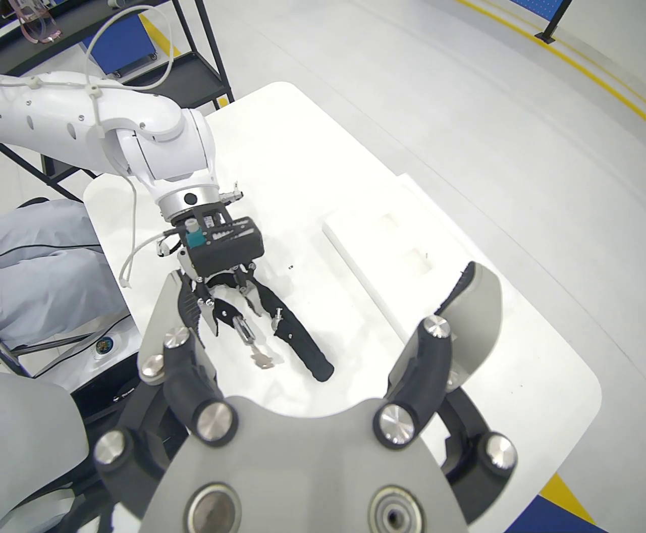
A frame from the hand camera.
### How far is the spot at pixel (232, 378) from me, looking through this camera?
39.9 centimetres

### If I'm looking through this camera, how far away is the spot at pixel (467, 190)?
123.7 centimetres

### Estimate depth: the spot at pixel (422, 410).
6.2 centimetres

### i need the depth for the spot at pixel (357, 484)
4.7 centimetres

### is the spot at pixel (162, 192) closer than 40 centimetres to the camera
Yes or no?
Yes

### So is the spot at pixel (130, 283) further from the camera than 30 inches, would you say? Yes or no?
No

